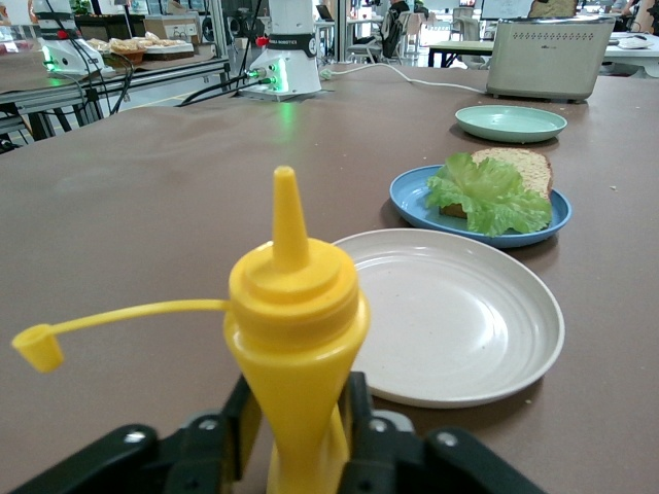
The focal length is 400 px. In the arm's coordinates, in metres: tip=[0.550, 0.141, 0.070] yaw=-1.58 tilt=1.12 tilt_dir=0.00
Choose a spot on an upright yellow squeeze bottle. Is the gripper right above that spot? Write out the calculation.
Upright yellow squeeze bottle: at (297, 310)
Going straight down, the gripper lands at: (315, 489)
Error right in the picture ≈ 0.002 m
Error up in the picture ≈ -0.027 m, ignoring height (the point only appears above the landing spot because of the viewpoint)
Picture right, in the arm's axes = (cos(yaw), sin(yaw)) = (cos(-1.58), sin(-1.58)) = (-0.009, -1.000)
Picture up, in the arm's axes = (-sin(yaw), cos(yaw)) = (1.000, -0.009)
Move = error right * picture right + error up * picture up = 0.002 * (-0.009, -1.000) + (-0.027) * (1.000, -0.009) = (-0.027, -0.002) m
Target = tip + move = (0.550, 0.141) + (-0.027, -0.002) = (0.523, 0.139) m
Length of the move = sqrt((-0.027)^2 + (-0.002)^2) = 0.027 m
Lined up (within 0.02 m)? 0.027 >= 0.02, so no
